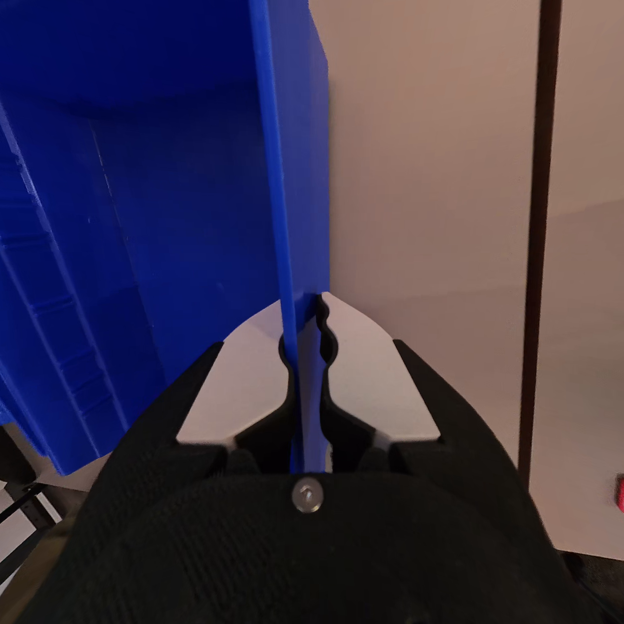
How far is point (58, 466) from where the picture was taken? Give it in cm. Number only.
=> 19.7
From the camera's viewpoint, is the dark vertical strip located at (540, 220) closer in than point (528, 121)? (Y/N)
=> N.
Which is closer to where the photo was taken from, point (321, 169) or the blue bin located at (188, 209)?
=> point (321, 169)
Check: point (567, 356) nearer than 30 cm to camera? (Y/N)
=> Y.
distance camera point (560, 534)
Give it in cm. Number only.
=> 25.8
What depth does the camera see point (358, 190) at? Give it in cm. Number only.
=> 16.7
